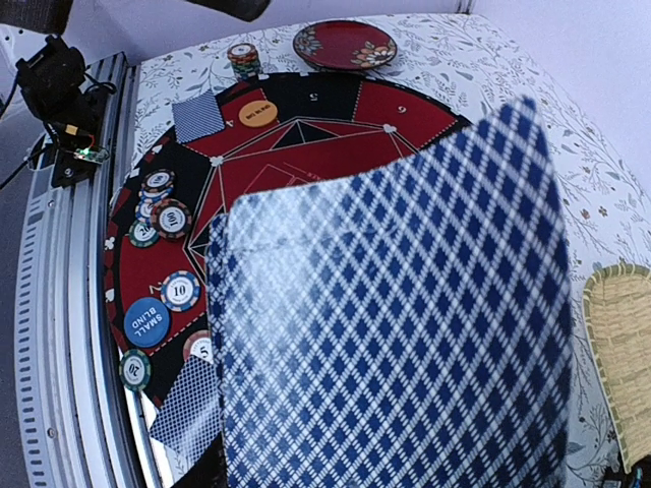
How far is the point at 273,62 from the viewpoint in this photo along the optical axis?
0.47 meters

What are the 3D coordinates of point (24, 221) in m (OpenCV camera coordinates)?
(-0.397, -0.028, 0.333)

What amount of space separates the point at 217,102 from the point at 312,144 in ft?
0.50

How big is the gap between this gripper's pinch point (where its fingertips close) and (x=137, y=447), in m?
0.27

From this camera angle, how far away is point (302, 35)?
481mm

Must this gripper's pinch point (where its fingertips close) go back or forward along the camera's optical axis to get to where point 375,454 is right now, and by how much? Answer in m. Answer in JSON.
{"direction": "back", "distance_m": 0.047}

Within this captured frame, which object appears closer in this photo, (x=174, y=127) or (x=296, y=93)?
(x=174, y=127)

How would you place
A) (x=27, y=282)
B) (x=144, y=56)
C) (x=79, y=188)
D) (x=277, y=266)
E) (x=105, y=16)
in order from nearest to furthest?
1. (x=277, y=266)
2. (x=27, y=282)
3. (x=79, y=188)
4. (x=105, y=16)
5. (x=144, y=56)

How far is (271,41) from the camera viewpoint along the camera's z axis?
50.1 centimetres

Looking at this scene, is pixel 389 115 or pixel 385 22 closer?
pixel 389 115

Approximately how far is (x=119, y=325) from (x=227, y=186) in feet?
0.60

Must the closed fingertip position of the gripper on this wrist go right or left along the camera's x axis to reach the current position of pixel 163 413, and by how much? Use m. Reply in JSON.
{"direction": "left", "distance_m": 0.137}

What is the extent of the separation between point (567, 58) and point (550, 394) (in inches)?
26.40

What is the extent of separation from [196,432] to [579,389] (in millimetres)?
359

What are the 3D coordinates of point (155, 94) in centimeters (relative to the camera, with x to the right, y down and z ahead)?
(-25.5, -22.0, 43.8)

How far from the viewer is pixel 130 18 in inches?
17.91

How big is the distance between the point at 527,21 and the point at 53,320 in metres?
0.88

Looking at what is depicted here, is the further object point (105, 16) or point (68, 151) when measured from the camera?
point (105, 16)

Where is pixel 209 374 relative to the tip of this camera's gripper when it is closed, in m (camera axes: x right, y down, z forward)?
(-0.100, 0.058, 0.169)

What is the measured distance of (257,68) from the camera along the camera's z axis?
42.7 cm

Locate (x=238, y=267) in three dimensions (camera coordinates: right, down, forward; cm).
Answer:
(-1.6, 0.5, 6.2)

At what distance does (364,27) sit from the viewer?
1.646 ft

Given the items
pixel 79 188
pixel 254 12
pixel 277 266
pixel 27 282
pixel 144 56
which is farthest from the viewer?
pixel 144 56

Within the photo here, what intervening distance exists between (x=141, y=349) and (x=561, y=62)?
750 millimetres

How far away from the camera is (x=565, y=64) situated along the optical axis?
0.46 metres

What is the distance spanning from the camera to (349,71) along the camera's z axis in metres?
0.45

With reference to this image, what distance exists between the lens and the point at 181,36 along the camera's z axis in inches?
19.78
